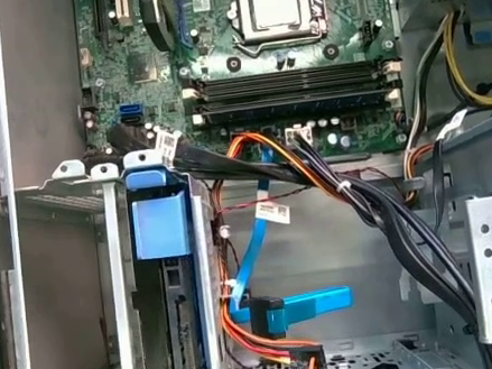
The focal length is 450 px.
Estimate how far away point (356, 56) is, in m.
0.336
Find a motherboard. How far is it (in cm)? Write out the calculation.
Location: (212, 42)
Edges: (80, 52), (397, 52)
Size in pixels = 397 - 80 = 317 px
Physical size ≈ 24.3 cm
Distance from the camera = focal length * physical size / size in pixels = 450 * 24.3 / 317 = 34.5 cm
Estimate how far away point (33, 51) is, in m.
0.278
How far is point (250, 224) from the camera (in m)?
0.349
